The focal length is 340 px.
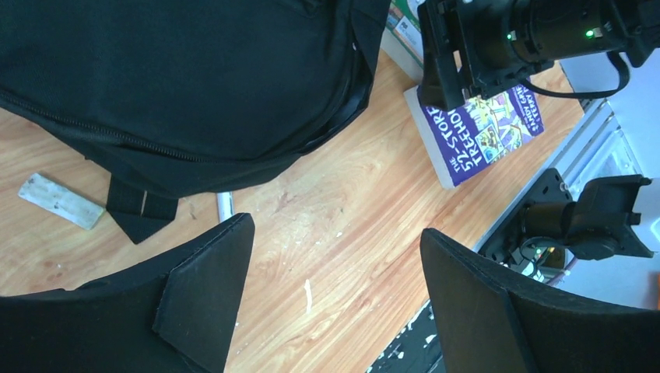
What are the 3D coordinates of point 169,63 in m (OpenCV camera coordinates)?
(-0.114, -0.087, 0.228)

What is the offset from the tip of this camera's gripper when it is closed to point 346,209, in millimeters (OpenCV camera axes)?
(13, 3, 219)

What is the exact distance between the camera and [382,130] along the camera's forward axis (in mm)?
395

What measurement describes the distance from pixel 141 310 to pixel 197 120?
0.19 metres

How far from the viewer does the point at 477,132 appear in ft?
1.40

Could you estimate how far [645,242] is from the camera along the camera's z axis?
0.33 metres

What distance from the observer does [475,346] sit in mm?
89

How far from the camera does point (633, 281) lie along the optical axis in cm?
58.6

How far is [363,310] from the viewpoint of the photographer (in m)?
0.37

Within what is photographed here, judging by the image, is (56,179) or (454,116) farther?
(454,116)

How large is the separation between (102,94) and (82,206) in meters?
0.11

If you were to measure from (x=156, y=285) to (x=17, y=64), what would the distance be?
0.675ft

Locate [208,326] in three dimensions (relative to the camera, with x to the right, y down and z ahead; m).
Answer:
(-0.038, 0.041, 0.100)

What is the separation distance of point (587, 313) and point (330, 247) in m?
0.31

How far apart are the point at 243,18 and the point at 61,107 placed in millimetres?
141

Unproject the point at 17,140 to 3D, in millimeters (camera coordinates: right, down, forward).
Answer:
(-246, -38, 257)

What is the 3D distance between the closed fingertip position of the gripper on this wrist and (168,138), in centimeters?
13.7

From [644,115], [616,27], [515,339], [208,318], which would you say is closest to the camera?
[515,339]

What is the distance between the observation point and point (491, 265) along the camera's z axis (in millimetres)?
98

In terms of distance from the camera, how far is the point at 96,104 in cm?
20.2

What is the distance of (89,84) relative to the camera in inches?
7.98

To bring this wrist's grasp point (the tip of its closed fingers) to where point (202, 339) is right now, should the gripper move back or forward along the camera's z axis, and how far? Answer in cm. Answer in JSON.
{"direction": "back", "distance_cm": 5.2}

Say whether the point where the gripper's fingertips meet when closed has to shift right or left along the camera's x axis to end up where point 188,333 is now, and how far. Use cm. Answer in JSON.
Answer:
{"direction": "left", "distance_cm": 3.8}

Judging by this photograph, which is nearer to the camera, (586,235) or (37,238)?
(37,238)

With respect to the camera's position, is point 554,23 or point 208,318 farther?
point 554,23

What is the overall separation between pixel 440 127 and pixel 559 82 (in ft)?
0.98

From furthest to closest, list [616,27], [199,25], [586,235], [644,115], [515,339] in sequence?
[644,115]
[586,235]
[199,25]
[616,27]
[515,339]
